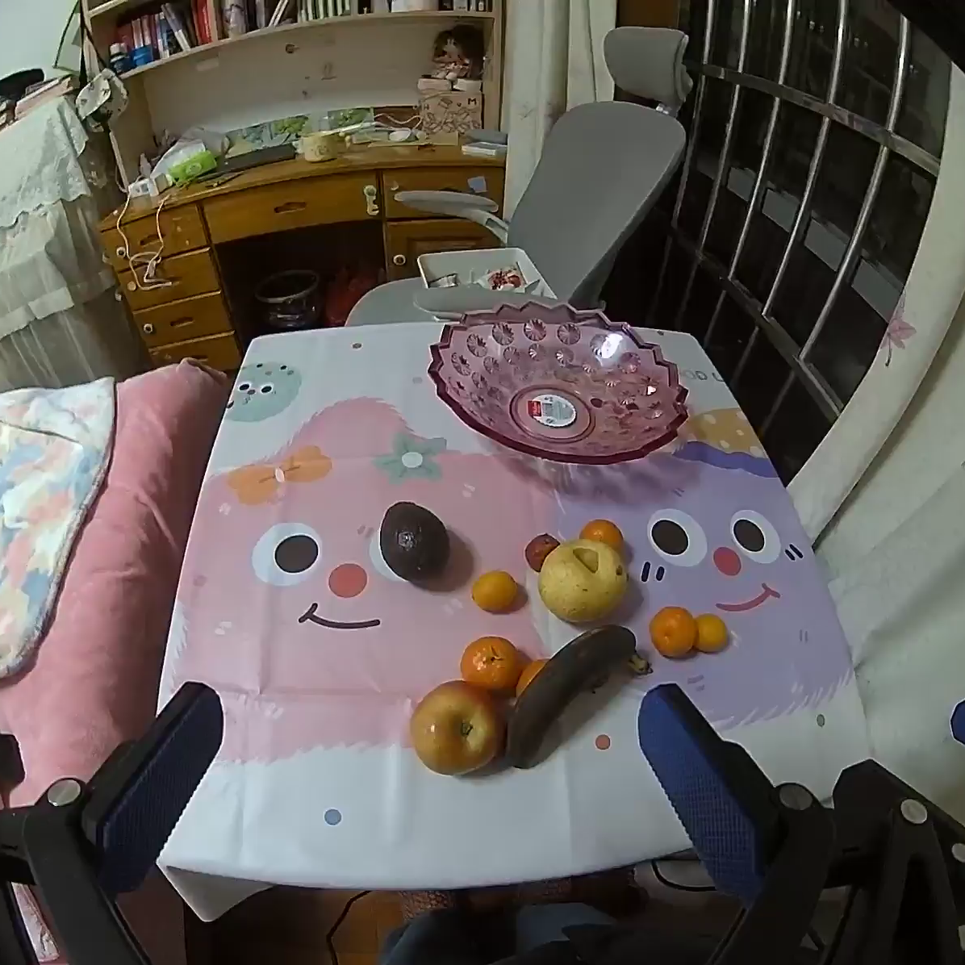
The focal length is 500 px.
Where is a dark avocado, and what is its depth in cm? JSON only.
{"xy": [415, 540], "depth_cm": 39.5}
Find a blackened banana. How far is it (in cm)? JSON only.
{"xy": [561, 693], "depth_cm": 31.6}
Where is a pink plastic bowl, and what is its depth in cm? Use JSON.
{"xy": [557, 386], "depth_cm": 56.1}
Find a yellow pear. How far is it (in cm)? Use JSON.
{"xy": [583, 578], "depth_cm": 35.9}
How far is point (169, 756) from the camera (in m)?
0.08
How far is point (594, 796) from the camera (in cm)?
32.6
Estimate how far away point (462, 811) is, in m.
0.33
